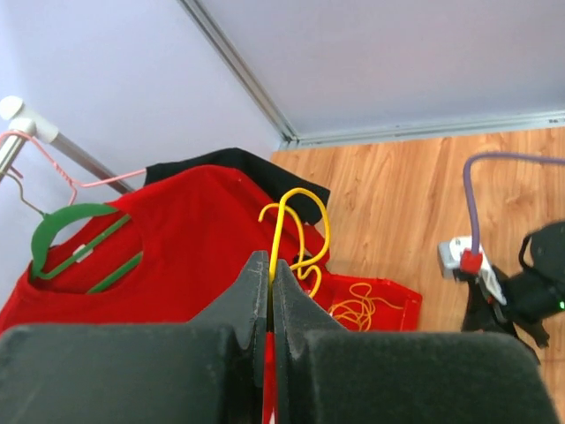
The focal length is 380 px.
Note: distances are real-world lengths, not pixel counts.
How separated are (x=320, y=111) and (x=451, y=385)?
98.7 centimetres

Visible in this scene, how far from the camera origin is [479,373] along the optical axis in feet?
0.107

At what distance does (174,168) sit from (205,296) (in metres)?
0.216

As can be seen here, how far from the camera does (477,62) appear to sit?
729 mm

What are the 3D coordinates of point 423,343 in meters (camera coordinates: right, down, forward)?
(0.013, 0.012, 0.034)

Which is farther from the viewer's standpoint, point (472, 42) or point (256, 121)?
point (256, 121)

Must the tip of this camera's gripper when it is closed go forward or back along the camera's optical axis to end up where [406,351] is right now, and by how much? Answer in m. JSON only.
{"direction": "back", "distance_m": 0.115}

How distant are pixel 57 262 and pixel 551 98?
90.4 cm

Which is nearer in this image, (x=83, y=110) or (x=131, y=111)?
(x=83, y=110)

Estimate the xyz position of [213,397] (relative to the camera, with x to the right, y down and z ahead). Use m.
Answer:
(-0.006, 0.016, 0.033)

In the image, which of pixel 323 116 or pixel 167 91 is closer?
pixel 167 91

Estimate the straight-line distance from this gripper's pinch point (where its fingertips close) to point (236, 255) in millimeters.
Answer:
465

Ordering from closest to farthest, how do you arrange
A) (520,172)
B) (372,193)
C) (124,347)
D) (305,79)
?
(124,347) < (520,172) < (372,193) < (305,79)

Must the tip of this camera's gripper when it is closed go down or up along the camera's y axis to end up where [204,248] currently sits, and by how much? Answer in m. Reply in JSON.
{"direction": "down", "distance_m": 0.036}

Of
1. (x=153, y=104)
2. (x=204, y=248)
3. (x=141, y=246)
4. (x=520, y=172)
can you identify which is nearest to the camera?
(x=141, y=246)

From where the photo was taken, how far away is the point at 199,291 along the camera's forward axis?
627 millimetres

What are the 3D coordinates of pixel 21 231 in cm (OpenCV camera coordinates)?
(-39.9, 3.0, 56.6)

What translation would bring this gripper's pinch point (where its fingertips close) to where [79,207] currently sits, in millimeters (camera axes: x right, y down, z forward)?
(-246, -26, 314)

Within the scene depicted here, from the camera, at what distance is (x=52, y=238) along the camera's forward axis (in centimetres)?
47.0

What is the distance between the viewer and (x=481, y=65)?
731 millimetres

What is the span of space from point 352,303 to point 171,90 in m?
0.554

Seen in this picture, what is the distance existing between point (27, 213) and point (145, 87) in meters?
0.316

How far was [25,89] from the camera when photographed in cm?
56.5

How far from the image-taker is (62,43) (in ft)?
1.984

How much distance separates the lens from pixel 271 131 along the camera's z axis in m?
1.052

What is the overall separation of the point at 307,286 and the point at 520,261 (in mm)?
346

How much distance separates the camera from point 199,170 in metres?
0.501
